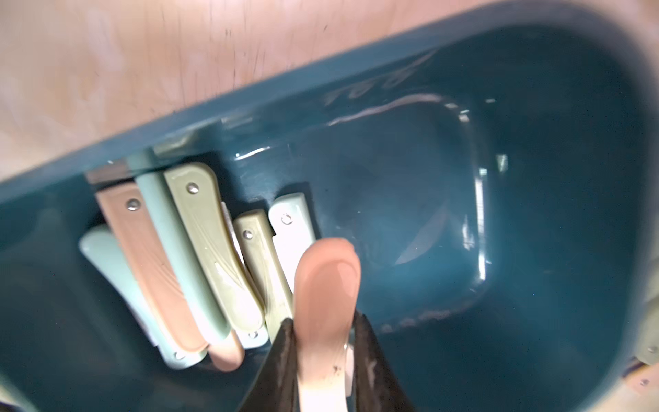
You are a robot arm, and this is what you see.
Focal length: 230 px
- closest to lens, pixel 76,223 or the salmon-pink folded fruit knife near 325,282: the salmon-pink folded fruit knife near 325,282
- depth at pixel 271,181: 13.5 cm
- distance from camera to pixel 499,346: 13.4 cm
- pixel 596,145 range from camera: 7.0 cm
